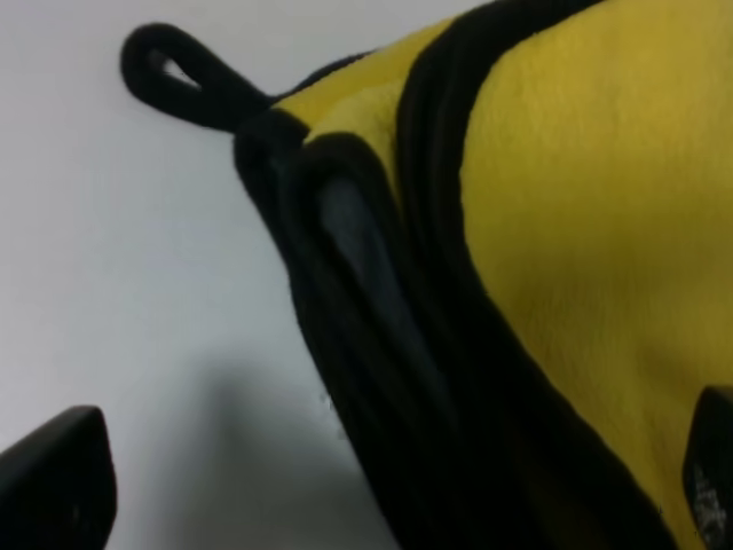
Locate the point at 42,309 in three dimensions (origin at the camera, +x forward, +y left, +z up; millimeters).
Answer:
(172, 79, -9)

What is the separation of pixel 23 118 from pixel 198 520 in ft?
0.360

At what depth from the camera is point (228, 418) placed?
18.1 cm

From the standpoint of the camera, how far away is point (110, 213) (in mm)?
179

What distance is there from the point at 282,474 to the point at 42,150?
102 mm

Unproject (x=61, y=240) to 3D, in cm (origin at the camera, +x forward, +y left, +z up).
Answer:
(17.5, 7.6, 0.8)

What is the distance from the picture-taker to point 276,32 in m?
0.197

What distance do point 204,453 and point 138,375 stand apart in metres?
0.026

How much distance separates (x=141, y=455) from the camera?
17.5 cm

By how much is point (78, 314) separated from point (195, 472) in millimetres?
49

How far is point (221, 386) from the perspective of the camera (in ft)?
0.597

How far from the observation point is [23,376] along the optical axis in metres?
0.170

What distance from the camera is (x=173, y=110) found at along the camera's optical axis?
0.609ft

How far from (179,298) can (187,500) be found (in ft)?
0.167

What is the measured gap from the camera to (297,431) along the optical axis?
0.185m

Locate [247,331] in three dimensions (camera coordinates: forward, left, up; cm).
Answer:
(18.5, 3.1, -1.6)

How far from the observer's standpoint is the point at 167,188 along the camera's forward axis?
0.183 metres
